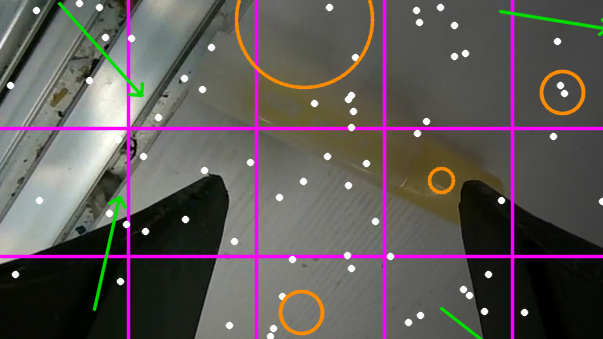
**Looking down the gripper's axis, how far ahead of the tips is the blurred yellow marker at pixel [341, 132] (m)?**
0.016 m

